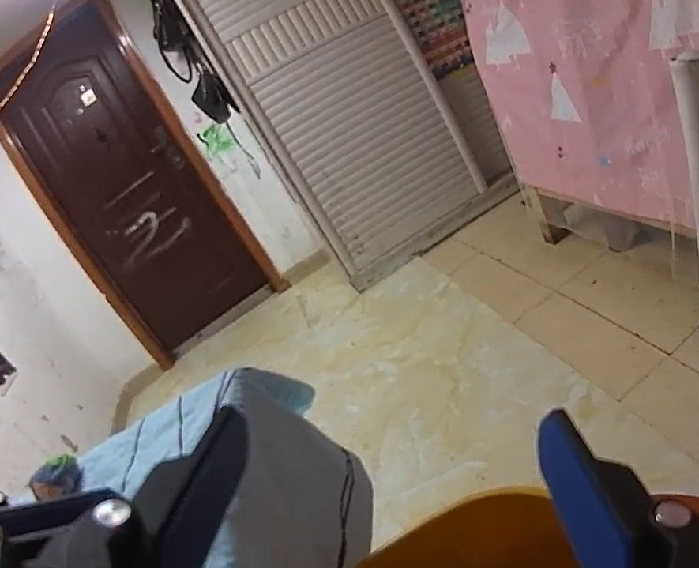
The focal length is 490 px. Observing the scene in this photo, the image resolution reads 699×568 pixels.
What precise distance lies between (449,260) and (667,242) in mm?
960

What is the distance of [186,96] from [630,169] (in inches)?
82.55

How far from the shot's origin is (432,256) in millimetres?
2118

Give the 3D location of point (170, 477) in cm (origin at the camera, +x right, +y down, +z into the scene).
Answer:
(-3.6, 3.8, 8.7)

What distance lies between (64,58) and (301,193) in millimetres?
1614

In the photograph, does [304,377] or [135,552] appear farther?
[304,377]

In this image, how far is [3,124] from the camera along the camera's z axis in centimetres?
206.2

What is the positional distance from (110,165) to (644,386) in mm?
2584

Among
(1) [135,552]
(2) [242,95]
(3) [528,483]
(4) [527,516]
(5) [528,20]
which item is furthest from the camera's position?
(2) [242,95]

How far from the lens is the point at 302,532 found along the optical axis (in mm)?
321

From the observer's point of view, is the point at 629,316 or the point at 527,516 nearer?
the point at 527,516

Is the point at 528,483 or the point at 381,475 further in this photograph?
the point at 381,475

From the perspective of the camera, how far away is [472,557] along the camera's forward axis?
0.323 m

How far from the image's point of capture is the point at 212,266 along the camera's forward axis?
104.57 inches

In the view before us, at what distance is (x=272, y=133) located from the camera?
1.886 metres

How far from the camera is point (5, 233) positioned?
7.283ft

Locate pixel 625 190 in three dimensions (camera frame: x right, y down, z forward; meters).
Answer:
(0.726, -0.254, 1.125)

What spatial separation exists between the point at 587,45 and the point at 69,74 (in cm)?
246.4

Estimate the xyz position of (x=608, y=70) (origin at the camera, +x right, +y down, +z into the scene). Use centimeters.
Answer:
(62.4, -53.4, 99.1)

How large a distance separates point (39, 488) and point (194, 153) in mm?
2263

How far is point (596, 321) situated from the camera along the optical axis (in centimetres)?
125.6

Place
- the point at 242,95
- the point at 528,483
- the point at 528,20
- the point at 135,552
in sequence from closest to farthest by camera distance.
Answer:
the point at 135,552 < the point at 528,483 < the point at 528,20 < the point at 242,95

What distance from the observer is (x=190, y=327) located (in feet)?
8.917
